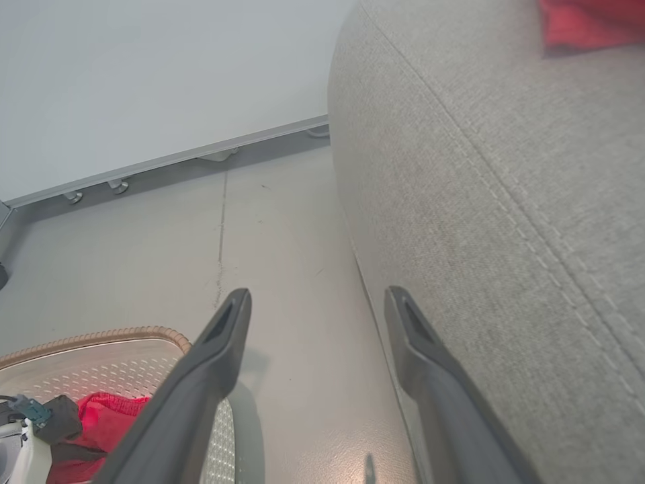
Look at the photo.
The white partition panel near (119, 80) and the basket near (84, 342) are 46.3 centimetres apart.
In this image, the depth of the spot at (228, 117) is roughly 66.2 centimetres.
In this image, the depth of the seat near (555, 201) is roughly 11.3 centimetres.
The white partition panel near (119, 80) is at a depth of 57.5 centimetres.
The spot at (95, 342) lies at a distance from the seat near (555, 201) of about 41.2 centimetres.
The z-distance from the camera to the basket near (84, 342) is 33.7 centimetres.
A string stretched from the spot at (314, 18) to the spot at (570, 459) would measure 65.2 centimetres.
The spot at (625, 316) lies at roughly 8.9 centimetres from the camera.
